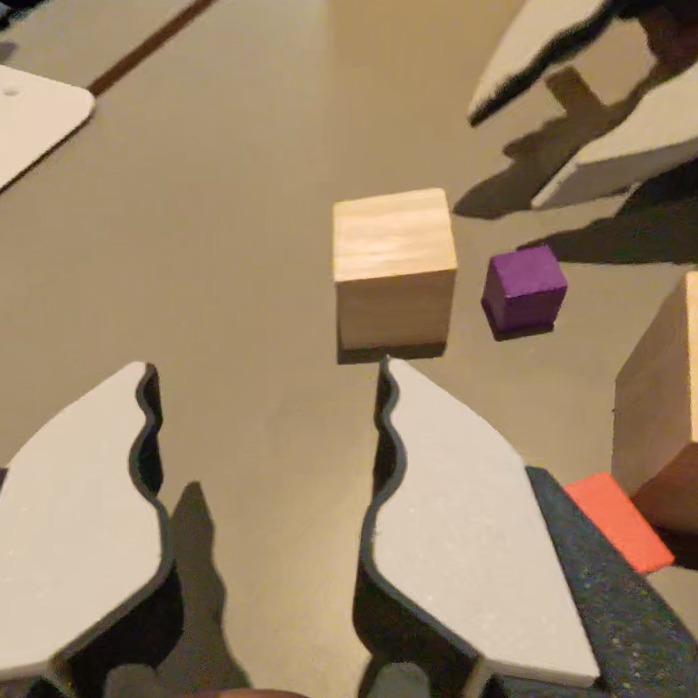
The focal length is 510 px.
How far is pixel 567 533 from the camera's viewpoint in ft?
0.272

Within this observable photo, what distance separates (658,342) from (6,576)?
163mm

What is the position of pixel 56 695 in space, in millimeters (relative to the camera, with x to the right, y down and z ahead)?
(-35, 42, 52)

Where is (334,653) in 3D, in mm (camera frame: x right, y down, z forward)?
(-5, 89, 140)

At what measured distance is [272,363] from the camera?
0.666 feet

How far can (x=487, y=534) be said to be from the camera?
0.265ft

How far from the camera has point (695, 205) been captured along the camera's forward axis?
231 mm

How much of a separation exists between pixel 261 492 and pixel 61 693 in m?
0.118

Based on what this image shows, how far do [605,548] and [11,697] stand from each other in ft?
0.273

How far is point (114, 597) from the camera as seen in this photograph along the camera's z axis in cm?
6.1

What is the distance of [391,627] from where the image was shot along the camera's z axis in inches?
2.71

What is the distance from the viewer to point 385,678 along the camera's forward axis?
0.189 ft

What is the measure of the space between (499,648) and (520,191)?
8.55 inches

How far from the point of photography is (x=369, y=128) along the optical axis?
0.287m

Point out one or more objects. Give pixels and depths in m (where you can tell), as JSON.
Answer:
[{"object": "medium plain wooden cube", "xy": [393, 265], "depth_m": 0.174}, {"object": "red cube", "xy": [616, 520]}, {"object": "grey table", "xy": [189, 209], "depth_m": 0.265}, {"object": "small purple cube", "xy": [522, 287], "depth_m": 0.188}]
